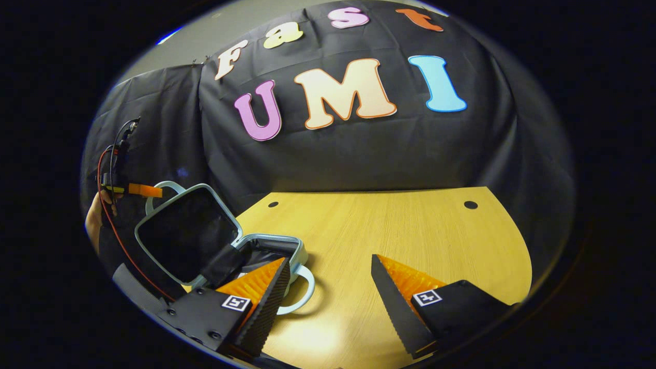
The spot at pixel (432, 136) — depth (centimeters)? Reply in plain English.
Close to 51 cm.
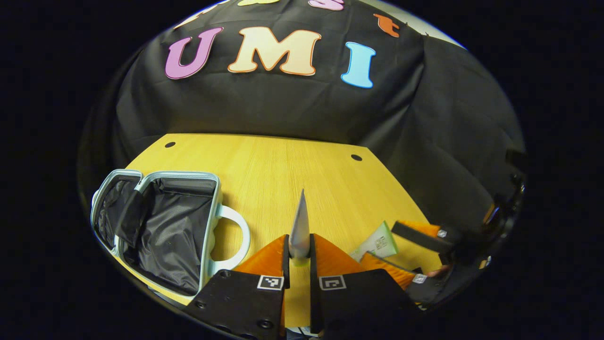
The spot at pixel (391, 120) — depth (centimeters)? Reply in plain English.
Close to 64 cm.
